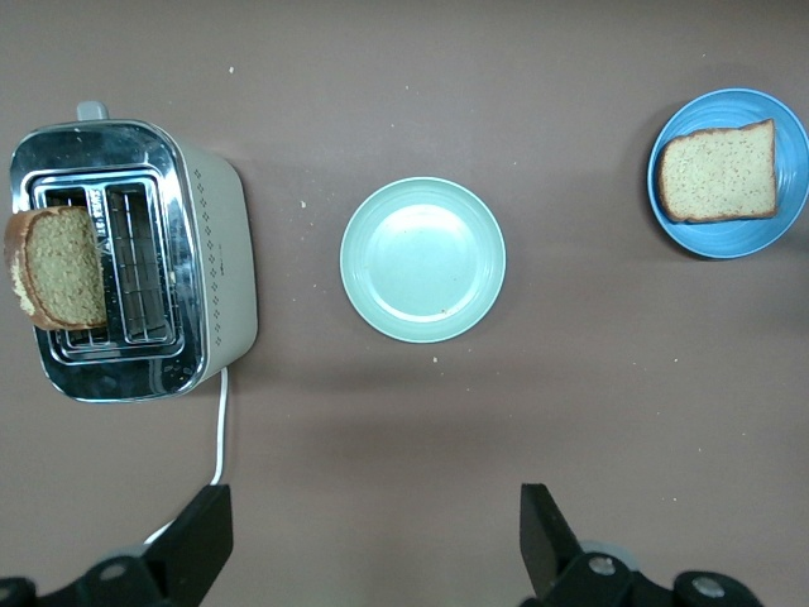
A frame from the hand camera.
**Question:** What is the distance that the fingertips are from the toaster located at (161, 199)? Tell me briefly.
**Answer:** About 36.1 centimetres straight-line.

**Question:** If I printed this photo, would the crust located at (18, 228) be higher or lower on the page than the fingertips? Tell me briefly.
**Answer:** The crust located at (18, 228) is higher in the photo.

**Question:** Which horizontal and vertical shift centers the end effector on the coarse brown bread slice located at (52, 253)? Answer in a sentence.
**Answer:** Move the gripper 28.3 centimetres to the left and 8.7 centimetres up.

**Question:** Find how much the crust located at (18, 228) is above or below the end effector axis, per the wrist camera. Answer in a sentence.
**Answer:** That's 10.6 centimetres up, gripper frame.

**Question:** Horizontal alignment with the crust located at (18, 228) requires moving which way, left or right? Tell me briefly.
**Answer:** My answer: left.

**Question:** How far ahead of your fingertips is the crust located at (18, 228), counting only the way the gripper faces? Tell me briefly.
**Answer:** 22.4 centimetres or so.

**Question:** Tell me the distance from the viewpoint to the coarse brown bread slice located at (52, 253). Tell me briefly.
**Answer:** Roughly 39.9 centimetres.

